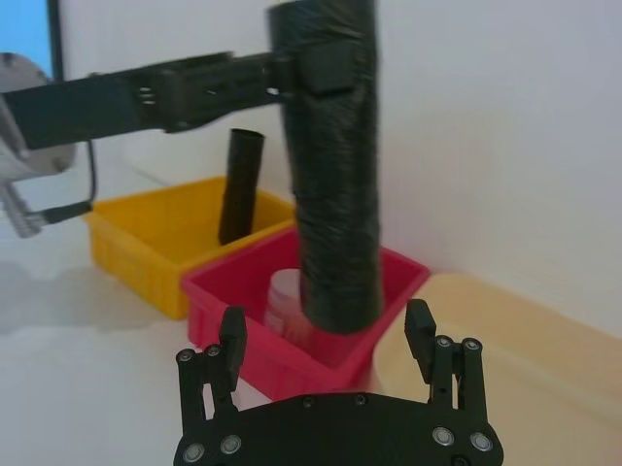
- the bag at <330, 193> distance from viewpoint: 17.4 cm
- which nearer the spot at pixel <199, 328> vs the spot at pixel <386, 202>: the spot at pixel <199, 328>
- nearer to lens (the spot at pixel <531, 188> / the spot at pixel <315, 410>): the spot at pixel <315, 410>
